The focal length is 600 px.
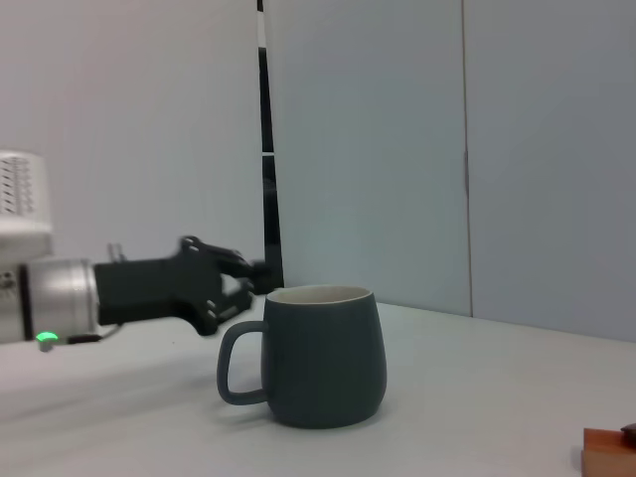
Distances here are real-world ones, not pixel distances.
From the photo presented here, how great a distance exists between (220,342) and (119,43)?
0.439 meters

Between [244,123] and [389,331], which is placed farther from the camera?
[244,123]

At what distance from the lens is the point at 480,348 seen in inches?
23.36

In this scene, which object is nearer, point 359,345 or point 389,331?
point 359,345

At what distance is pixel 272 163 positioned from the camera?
103.1cm

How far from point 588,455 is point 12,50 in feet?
2.417

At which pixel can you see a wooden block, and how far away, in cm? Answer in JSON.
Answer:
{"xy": [608, 452], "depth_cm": 31.8}

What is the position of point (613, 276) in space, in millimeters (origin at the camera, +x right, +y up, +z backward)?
(285, -36, -599)

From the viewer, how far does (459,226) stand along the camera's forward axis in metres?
0.734

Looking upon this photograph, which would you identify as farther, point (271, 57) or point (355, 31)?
point (271, 57)

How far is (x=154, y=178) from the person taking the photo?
0.865 meters

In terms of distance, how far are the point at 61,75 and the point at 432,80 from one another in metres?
0.466

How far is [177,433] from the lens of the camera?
0.412m

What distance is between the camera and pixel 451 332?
66.2 cm

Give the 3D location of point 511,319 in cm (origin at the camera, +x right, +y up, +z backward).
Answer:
(21.2, -9.1, -68.9)

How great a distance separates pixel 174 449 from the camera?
388mm

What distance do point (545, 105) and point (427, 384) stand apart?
0.330 meters

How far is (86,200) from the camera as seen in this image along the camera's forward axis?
798 millimetres
